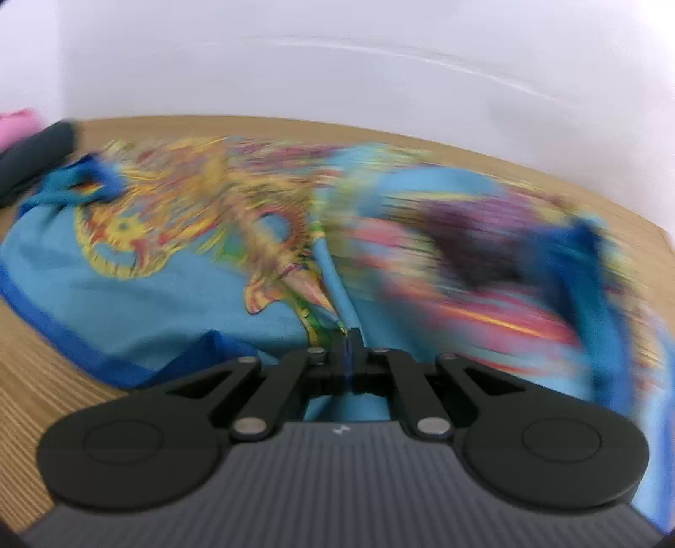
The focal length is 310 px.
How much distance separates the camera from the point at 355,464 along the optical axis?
0.051 meters

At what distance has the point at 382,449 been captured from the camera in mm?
55

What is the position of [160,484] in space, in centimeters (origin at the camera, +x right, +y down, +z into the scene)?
(-3.3, 3.5, 4.1)

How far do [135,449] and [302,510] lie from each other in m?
0.037

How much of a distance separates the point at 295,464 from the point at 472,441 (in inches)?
1.37

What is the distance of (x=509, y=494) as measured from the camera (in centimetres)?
4.0

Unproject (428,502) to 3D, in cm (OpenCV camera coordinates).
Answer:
(1.4, 3.5, 4.2)

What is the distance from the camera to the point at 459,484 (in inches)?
1.75

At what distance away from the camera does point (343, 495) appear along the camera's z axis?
0.044 m

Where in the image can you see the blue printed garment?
(177,304)

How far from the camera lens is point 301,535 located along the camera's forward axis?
36 millimetres

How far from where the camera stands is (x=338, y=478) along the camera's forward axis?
0.048 meters

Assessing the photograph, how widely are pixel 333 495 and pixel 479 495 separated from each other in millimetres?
25

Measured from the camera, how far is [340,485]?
46 mm

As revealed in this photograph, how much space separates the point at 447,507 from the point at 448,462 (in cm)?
1.1
